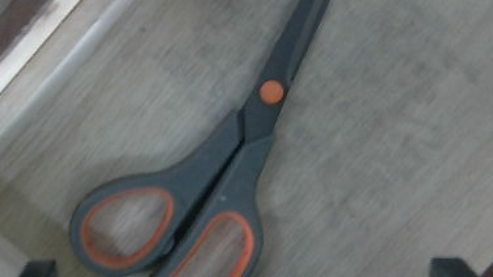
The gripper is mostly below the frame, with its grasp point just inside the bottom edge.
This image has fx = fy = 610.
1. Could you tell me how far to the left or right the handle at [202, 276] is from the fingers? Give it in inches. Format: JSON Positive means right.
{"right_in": -0.5}
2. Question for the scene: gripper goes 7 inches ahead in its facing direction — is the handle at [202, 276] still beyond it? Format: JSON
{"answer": false}
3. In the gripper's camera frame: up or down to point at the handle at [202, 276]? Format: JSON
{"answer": "down"}
